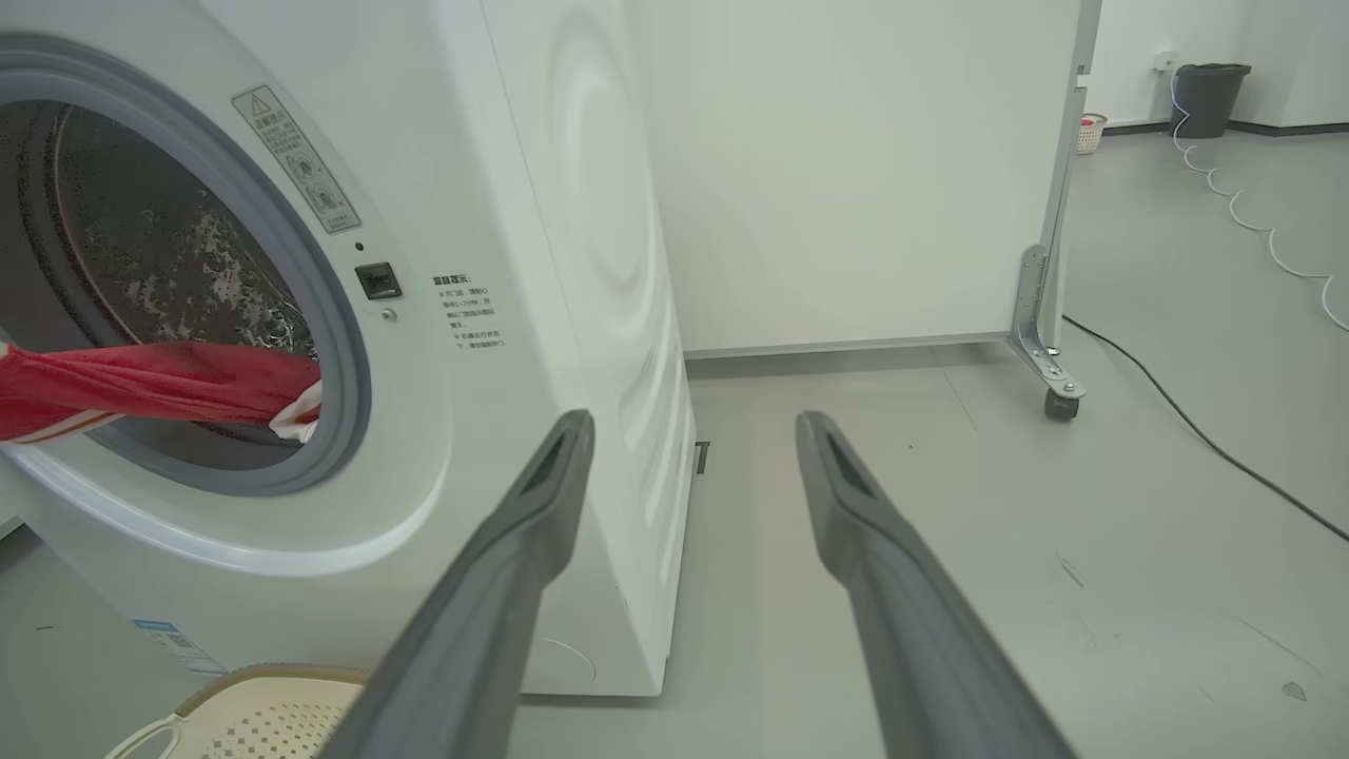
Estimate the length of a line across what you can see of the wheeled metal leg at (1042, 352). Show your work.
Real size ≈ 24.1 cm
Edge pixels: (1021, 270), (1059, 418)
Size in pixels = √((1059 - 1021)² + (418 - 270)²) = 153 px
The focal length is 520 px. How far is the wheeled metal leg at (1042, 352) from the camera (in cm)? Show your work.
Depth = focal length × real size / size in pixels = 520 × 24.1 / 153 = 81.9 cm
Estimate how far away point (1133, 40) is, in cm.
208.4
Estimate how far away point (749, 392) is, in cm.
94.9
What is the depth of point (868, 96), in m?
0.697
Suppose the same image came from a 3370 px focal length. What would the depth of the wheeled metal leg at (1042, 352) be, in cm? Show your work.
Depth = focal length × real size / size in pixels = 3370 × 24.1 / 153 = 530.8 cm
